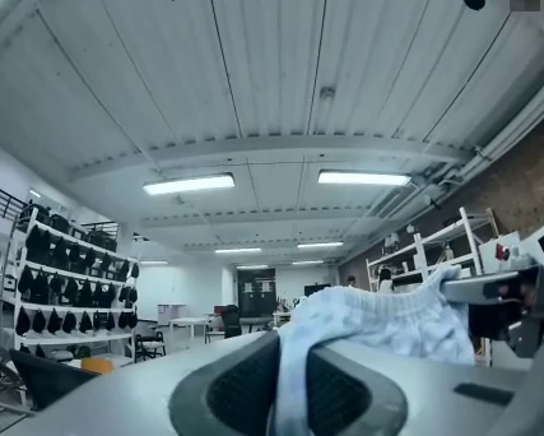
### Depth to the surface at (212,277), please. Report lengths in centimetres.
485.0 centimetres.

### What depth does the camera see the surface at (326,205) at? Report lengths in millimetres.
3776 millimetres.

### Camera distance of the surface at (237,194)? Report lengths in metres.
3.263 metres.

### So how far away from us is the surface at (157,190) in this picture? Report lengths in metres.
2.285 metres.

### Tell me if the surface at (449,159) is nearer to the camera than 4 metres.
Yes.

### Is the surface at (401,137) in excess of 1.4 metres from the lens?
Yes.

